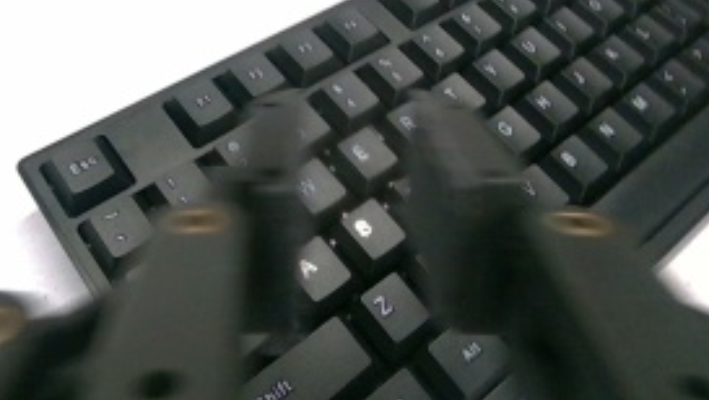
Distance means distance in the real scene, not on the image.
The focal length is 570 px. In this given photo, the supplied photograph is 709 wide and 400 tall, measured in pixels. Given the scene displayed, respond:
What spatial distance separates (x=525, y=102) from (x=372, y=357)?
0.095m

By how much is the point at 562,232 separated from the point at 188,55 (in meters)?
0.155

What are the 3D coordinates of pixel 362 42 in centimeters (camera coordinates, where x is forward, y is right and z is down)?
(18.1, 0.2, -5.1)

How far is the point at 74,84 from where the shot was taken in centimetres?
18.0

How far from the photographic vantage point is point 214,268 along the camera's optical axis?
0.070 meters

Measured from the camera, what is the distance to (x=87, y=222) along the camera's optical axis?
138 mm

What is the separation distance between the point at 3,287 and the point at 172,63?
9.0 cm

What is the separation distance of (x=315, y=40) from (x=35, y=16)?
0.103m

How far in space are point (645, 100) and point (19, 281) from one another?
7.78 inches

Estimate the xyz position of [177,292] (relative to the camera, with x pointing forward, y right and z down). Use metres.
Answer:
(0.066, -0.021, 0.011)

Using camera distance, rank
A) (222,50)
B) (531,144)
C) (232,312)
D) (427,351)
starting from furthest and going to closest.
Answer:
(222,50), (531,144), (427,351), (232,312)

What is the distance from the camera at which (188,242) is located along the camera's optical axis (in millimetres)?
75

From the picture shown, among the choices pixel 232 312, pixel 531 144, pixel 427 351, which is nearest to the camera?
pixel 232 312

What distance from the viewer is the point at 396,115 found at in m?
0.168

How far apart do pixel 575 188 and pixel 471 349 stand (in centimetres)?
6.1

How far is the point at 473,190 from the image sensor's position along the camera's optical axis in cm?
8.0

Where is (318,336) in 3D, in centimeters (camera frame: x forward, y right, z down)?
(13.3, -0.9, 3.2)

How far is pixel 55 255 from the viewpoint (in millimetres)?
153

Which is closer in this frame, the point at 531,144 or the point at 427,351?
the point at 427,351

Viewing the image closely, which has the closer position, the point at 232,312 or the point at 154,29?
the point at 232,312

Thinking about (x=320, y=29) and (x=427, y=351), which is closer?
(x=427, y=351)

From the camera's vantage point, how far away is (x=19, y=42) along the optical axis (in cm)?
18.6

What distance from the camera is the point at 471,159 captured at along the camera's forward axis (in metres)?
0.085
